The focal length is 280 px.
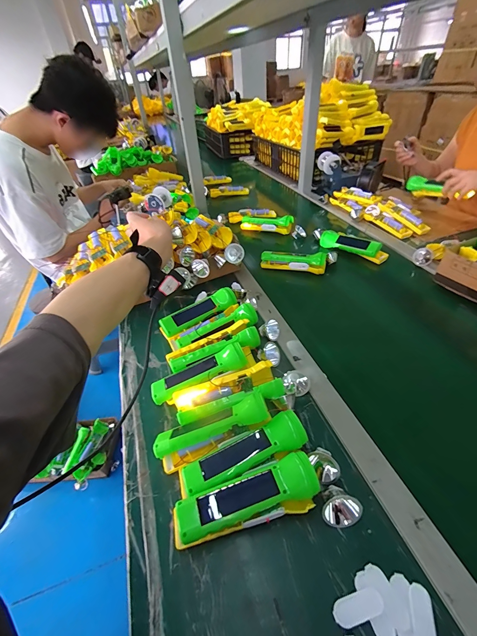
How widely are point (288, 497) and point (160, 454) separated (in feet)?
0.569

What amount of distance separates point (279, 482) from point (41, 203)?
1.053 m

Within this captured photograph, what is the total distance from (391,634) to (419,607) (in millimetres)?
37

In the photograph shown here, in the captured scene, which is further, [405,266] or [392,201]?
[392,201]

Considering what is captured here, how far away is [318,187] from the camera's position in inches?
45.22

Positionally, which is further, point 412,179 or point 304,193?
point 304,193

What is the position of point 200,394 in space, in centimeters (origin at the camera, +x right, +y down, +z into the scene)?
(-6.0, 12.0, 44.6)

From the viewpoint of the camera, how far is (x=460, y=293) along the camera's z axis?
61.8 cm

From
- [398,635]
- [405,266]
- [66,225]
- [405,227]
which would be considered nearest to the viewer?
[398,635]

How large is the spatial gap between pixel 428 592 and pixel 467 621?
0.115 ft

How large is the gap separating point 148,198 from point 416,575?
95.0 centimetres

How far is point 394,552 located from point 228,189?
3.943 feet

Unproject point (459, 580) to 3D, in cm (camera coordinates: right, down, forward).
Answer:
(22.1, 26.2, 28.3)

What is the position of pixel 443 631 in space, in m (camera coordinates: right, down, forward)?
(0.189, 0.288, 0.260)

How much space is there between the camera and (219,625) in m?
0.281

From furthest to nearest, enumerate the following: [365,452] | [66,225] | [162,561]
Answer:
[66,225], [365,452], [162,561]

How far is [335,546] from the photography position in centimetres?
31.6

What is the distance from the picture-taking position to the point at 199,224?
0.712 m

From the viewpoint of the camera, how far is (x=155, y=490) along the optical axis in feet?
1.232

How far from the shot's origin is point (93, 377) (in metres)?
1.423

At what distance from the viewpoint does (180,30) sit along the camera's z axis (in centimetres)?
74.2

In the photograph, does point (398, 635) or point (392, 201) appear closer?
point (398, 635)

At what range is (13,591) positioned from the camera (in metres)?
0.897
